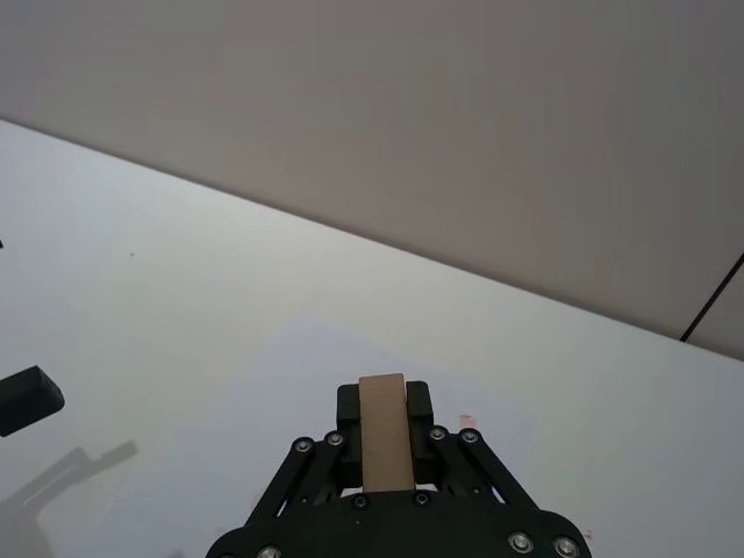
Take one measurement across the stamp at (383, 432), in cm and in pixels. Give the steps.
Actual span ≈ 1.5 cm
Edge pixels: (361, 434), (408, 431)
Apparent span = √((408 − 361)² + (434 − 431)²) = 47 px
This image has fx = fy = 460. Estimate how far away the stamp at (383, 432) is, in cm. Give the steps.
Depth = focal length × actual span / apparent span = 460 × 1.5 / 47 = 14.7 cm
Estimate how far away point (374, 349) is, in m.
0.370
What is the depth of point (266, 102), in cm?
44.7
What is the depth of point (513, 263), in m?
0.424
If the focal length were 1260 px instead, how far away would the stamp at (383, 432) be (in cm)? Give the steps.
Depth = focal length × actual span / apparent span = 1260 × 1.5 / 47 = 40.2 cm
